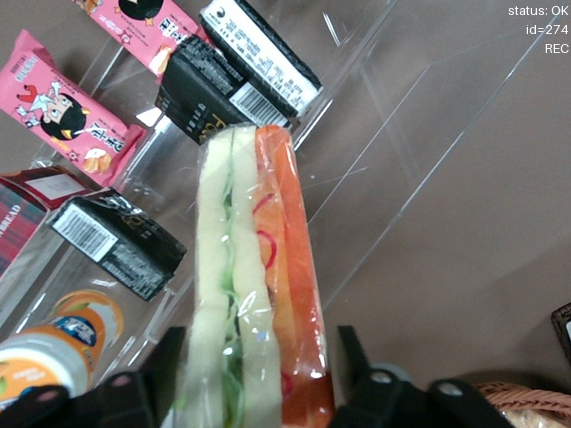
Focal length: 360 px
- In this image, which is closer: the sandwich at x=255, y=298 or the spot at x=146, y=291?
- The sandwich at x=255, y=298.
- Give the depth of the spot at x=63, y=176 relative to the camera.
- About 288 millimeters.
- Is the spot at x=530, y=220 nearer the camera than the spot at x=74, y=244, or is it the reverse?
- The spot at x=74, y=244.
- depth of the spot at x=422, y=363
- About 398 millimeters.
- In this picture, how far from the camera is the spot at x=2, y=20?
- About 308 millimeters.
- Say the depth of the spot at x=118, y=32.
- About 255 millimeters.
